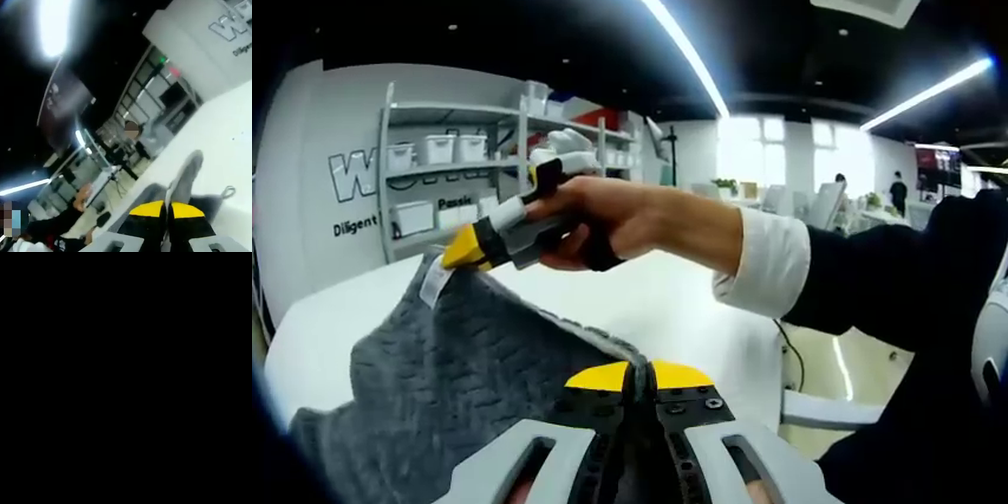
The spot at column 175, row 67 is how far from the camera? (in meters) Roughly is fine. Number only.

2.4

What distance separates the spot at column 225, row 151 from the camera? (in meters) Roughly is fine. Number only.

0.3

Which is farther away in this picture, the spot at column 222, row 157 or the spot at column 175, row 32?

spot at column 175, row 32

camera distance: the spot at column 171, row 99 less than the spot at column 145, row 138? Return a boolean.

false

